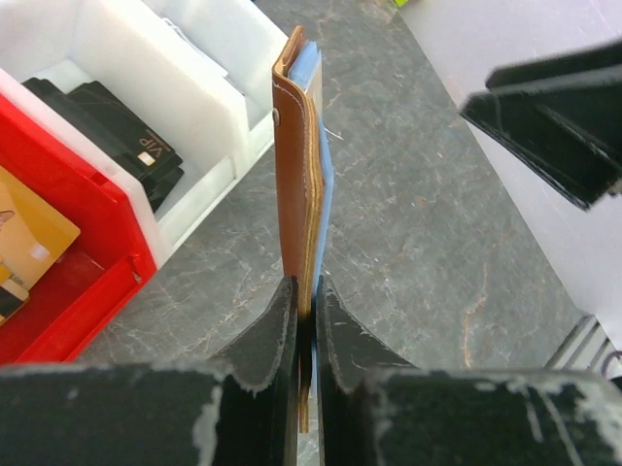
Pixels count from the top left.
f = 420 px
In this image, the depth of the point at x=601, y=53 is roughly 10.0 in.
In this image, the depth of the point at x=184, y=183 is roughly 13.9 in.
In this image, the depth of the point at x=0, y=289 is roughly 9.3 in.
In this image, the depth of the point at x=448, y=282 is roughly 20.0 in.
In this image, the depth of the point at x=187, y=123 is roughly 13.2 in.
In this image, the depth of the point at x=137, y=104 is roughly 13.4 in.
